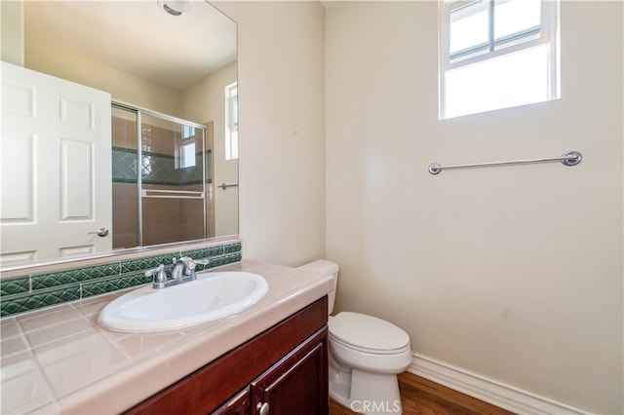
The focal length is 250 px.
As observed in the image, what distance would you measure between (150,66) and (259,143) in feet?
1.90

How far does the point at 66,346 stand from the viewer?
0.53 m

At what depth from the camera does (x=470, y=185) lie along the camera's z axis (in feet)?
4.66

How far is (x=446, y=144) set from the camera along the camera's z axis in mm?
1487

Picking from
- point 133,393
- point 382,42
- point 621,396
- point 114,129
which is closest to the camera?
point 133,393

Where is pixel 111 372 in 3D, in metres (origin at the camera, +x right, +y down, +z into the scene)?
(-0.36, 0.29, 0.45)

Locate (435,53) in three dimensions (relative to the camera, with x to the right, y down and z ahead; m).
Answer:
(0.75, -0.94, 1.52)

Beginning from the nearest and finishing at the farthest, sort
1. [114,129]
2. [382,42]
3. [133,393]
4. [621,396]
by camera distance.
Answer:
[133,393], [114,129], [621,396], [382,42]

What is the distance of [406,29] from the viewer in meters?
1.60

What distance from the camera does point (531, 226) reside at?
4.21ft

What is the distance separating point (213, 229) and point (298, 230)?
0.63m

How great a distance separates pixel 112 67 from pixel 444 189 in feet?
5.49

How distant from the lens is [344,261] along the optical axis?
1.89 m

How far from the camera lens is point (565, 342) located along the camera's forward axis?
122 centimetres

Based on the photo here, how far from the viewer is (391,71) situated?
1.66 meters

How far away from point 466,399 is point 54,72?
2.32 meters

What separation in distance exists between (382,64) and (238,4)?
0.95 meters

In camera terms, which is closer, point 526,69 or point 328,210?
point 526,69

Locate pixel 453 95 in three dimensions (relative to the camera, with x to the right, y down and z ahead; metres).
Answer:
(0.86, -0.68, 1.53)

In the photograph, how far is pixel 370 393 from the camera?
1294 millimetres

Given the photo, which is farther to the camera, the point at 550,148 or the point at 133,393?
the point at 550,148

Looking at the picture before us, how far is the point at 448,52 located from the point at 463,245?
1.17 metres
